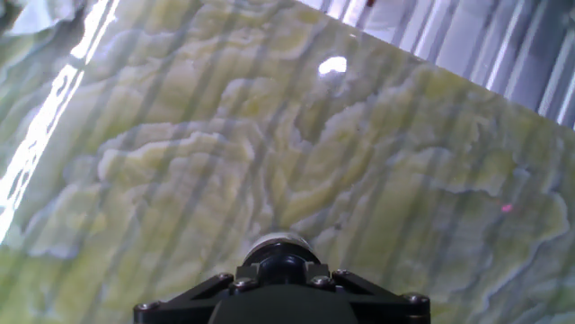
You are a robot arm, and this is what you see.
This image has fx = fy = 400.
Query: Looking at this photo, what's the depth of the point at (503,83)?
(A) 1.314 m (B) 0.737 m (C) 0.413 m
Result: (C) 0.413 m
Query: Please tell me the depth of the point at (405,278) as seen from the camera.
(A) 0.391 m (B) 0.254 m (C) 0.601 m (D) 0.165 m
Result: (A) 0.391 m
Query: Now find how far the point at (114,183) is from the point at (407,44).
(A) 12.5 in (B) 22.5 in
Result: (A) 12.5 in
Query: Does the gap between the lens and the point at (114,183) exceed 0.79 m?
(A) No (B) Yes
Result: (A) No
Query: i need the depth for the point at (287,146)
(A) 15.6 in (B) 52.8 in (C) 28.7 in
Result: (A) 15.6 in
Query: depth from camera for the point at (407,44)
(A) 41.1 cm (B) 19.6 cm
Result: (A) 41.1 cm
